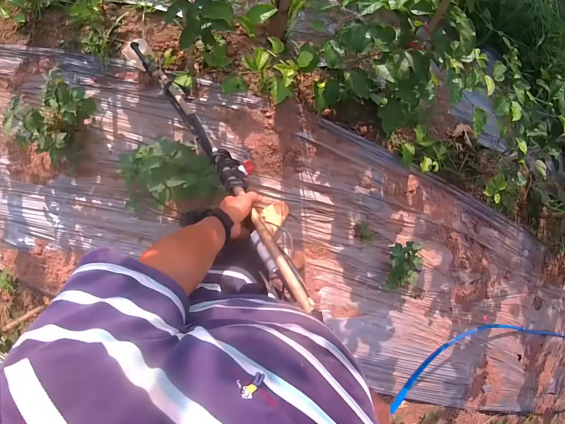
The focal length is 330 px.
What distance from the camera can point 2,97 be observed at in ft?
3.516

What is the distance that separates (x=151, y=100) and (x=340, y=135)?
0.789 m

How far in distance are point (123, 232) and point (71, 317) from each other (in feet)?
3.642

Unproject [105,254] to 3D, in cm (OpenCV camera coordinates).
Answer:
(-18.3, 4.6, 30.4)

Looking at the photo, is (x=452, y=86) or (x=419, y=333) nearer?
(x=452, y=86)

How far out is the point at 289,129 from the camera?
1.264 m

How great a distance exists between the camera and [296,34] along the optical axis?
125.2 centimetres

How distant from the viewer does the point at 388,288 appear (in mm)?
1291

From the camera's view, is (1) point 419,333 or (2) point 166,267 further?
(1) point 419,333

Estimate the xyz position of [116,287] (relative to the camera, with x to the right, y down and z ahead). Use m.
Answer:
(-0.144, 0.068, 0.255)

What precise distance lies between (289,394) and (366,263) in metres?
1.178

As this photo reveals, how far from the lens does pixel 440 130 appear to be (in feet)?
4.576

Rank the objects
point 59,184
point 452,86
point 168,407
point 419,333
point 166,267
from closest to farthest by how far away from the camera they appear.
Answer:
point 168,407 < point 166,267 < point 452,86 < point 59,184 < point 419,333

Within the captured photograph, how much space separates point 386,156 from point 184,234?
1130mm

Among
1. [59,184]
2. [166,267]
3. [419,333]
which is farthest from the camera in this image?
[419,333]

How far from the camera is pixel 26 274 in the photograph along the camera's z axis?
109.0 centimetres

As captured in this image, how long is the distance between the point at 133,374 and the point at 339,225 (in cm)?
123.1

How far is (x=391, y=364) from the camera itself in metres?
1.276

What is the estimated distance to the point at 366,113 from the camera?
1.353 metres

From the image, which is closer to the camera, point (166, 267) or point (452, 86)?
point (166, 267)

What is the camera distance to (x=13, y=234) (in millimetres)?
1067

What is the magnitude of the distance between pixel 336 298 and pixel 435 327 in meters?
0.528

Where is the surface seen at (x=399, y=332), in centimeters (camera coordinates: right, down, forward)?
(54.2, 52.2, 131.4)
